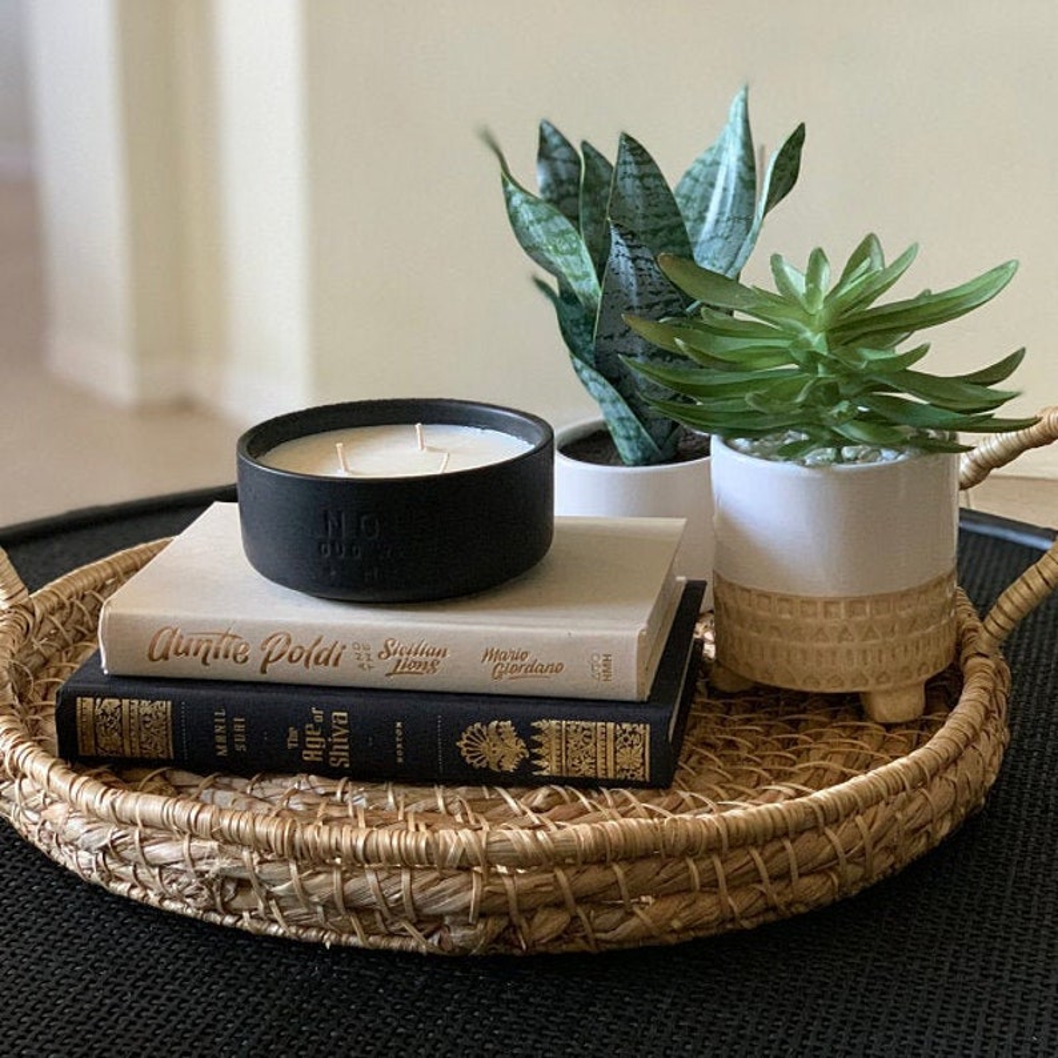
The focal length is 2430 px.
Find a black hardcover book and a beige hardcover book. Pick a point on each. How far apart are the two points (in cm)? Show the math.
Black hardcover book: pixel (385, 725), depth ≈ 95.4 cm
Beige hardcover book: pixel (407, 644), depth ≈ 95.1 cm
Gap across the image ≈ 3.3 cm
Depth gap = 95.4 − 95.1 = 0.3 cm
Total distance = √(gap across the image² + depth gap²) = √(3.3² + 0.3²) = 3.3 cm
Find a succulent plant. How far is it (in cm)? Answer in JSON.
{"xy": [824, 359], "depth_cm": 97.2}
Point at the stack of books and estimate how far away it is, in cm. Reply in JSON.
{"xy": [397, 669], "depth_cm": 95.5}
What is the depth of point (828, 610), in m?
0.994
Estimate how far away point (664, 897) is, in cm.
89.1
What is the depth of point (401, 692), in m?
0.958
